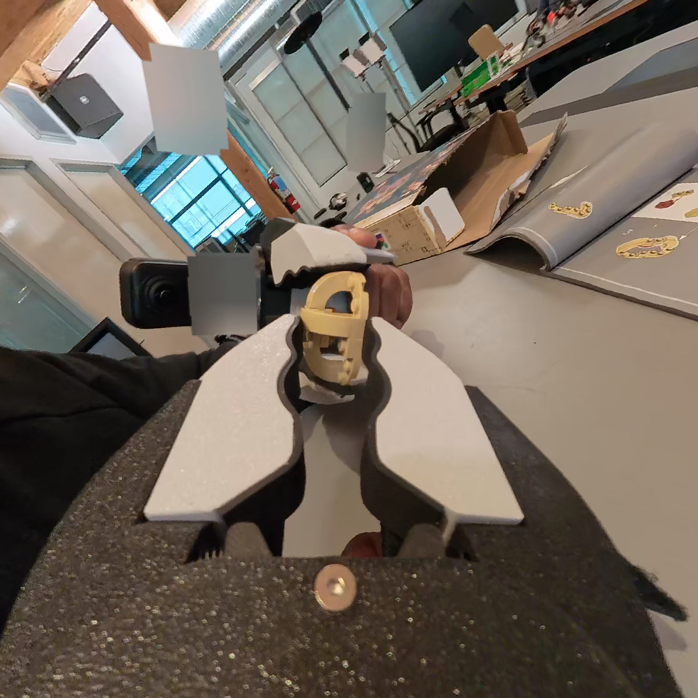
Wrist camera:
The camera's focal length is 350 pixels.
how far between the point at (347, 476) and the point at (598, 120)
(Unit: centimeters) My estimate is 55 centimeters.
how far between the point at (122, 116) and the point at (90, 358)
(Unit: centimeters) My estimate is 467 centimeters.
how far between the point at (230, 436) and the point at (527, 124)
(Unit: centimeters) My estimate is 82 centimeters.
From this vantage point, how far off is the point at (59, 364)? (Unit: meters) Its depth is about 0.34 meters.
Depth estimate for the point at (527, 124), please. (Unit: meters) About 0.67 meters from the camera.
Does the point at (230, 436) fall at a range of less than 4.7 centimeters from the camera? Nope.
